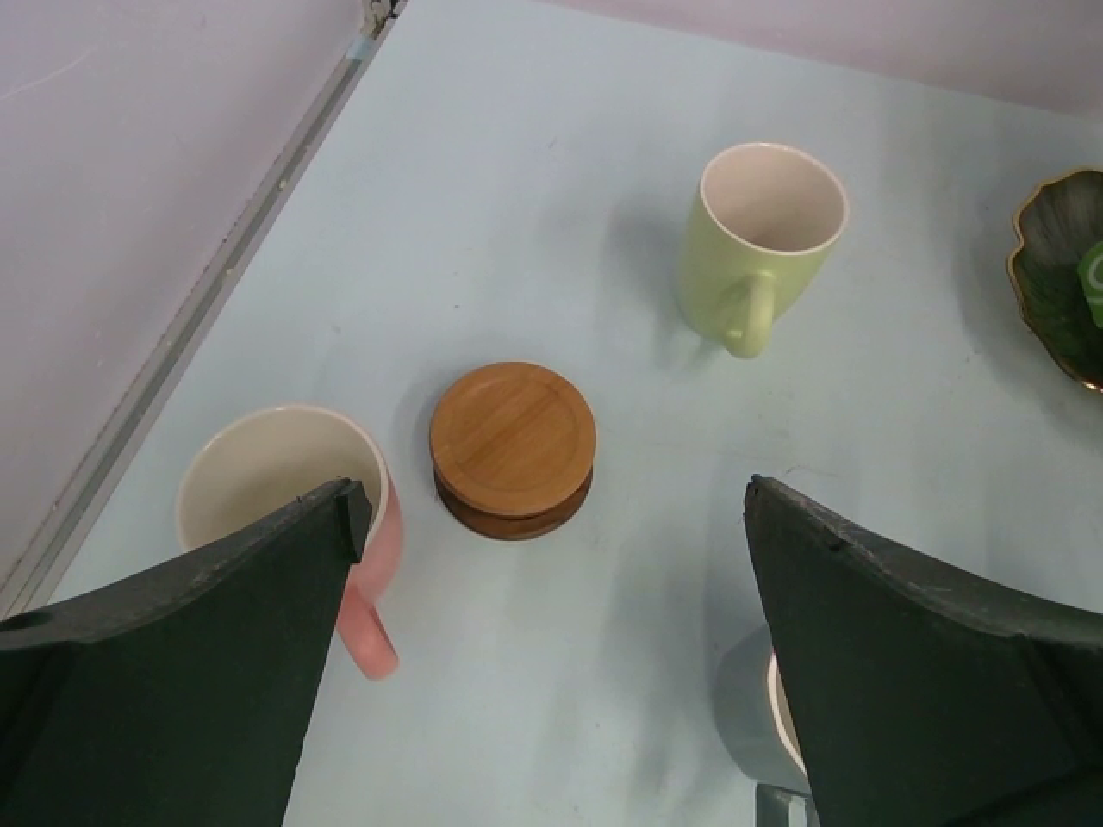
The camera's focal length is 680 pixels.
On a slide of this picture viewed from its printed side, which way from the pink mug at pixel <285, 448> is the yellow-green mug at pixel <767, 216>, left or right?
right

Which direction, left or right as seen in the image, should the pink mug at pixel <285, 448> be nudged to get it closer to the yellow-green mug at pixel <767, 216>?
right

